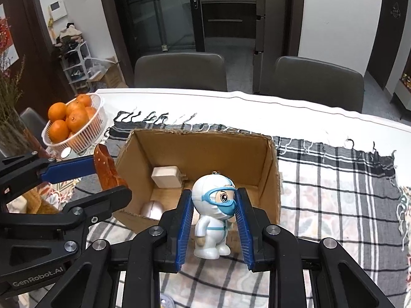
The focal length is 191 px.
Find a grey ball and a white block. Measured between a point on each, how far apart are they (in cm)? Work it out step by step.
Grey ball: pixel (152, 209), depth ~ 32.3 cm
White block: pixel (167, 176), depth ~ 35.7 cm
Gap across the image ~ 6.1 cm
Depth gap = 35.7 - 32.3 = 3.4 cm
Total distance = sqrt(gap across the image**2 + depth gap**2) = sqrt(6.1**2 + 3.4**2) = 7.0 cm
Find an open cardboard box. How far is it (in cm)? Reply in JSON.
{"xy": [274, 176], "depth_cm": 24.2}
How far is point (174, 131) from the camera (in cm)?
29.8
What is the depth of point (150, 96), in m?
0.649
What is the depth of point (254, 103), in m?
0.571
